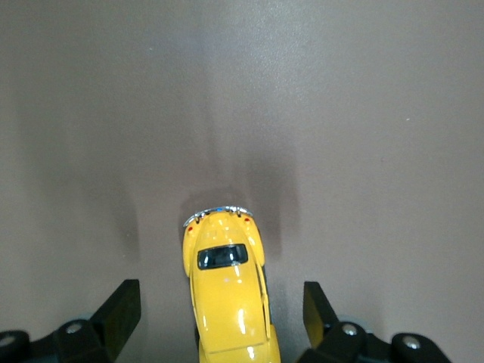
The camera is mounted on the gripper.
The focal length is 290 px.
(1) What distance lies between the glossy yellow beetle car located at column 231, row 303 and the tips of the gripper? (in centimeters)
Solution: 1.6 centimeters
